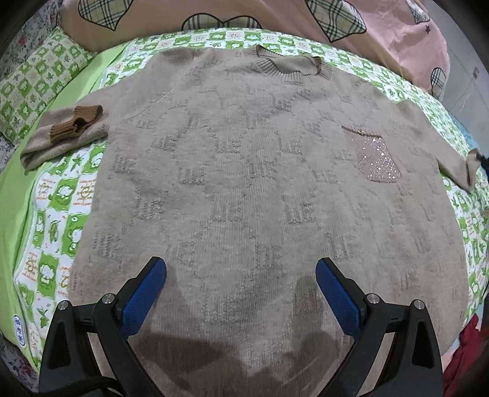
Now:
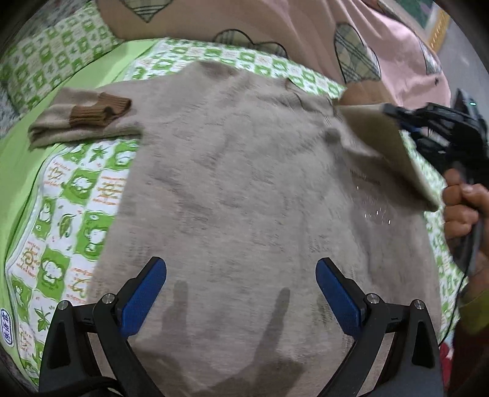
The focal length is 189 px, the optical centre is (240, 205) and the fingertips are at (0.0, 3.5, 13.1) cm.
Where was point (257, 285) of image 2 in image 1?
[213, 268]
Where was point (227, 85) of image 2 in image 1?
[191, 66]
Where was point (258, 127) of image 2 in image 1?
[225, 99]
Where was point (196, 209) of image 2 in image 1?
[154, 193]
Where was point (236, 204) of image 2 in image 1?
[197, 181]
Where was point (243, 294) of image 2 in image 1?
[197, 279]
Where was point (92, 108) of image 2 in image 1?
[66, 123]
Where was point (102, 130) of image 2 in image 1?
[77, 140]
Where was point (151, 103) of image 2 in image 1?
[122, 103]
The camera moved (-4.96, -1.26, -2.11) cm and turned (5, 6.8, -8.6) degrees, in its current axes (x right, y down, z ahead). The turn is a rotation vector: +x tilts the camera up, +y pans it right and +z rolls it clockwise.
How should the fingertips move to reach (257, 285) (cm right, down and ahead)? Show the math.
Same point in image 1: (213, 268)
Lens distortion: small
Corrected for the turn = (213, 268) rotated by (-5, -6.8, 8.6) degrees = (177, 282)
Disparity in x = 177 - 257 = -80 px
Pixels from centre = 177 - 240 = -63 px
Depth = (focal length × move right - pixels from centre × move ahead) / disparity = (189 × (-4.96) - (-63) × (-2.11)) / (-80) = (-937.44 - 132.93) / (-80) = -1070.37 / (-80) = 13.4 cm
Right of the camera ≈ 1.3 cm
Down from the camera ≈ 6.2 cm
From the fingertips = (right, down, depth) - fingertips = (1.3, 6.2, 13.4) - (0.0, 3.5, 13.1) = (1.3, 2.7, 0.3) cm
Between the fingers? no
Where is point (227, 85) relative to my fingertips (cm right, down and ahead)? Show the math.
Same point in image 1: (191, 66)
Lens distortion: too large to triangulate
Depth by eye ≈ 25.8 cm
Right of the camera ≈ -2.1 cm
Down from the camera ≈ -19.3 cm
From the fingertips = (right, down, depth) - fingertips = (-2.1, -19.3, 25.8) - (0.0, 3.5, 13.1) = (-2.1, -22.8, 12.7) cm
Between the fingers? no
